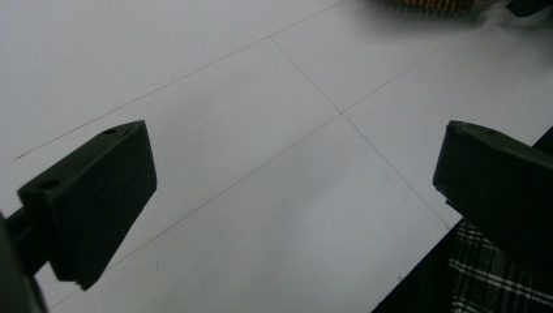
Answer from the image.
Which object has the greater depth, the spot at pixel x=281, y=134 or the spot at pixel x=151, y=226?

the spot at pixel x=281, y=134

Which object has the greater depth, the spot at pixel x=91, y=90 or the spot at pixel x=329, y=270?

the spot at pixel x=91, y=90

Determine whether the spot at pixel x=303, y=196 is positioned at a distance of less than 40 cm from the camera. Answer yes or no.

yes

what is distance of the spot at pixel x=51, y=93 to the camera
Measure in cm.

19.7 cm

What is the distance between the camera and the spot at pixel x=214, y=137? Measure in cm.

19.6 cm

How much is the distance from the spot at pixel x=281, y=134 to the spot at pixel x=303, y=196? Measure in cm.

4.7 cm

